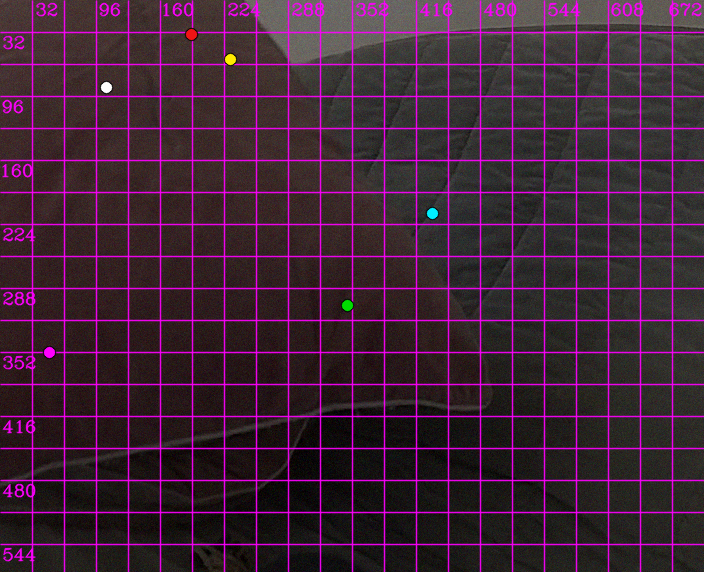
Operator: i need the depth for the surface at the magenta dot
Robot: roughly 0.382 meters
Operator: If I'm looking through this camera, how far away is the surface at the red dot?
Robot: roughly 0.540 meters
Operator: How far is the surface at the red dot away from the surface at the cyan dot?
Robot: roughly 0.367 meters
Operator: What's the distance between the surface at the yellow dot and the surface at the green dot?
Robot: roughly 0.223 meters
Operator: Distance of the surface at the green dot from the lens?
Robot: roughly 0.436 meters
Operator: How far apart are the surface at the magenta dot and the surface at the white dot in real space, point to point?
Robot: roughly 0.191 meters
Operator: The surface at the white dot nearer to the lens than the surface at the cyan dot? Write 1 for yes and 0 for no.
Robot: 1
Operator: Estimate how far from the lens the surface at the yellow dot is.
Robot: roughly 0.534 meters
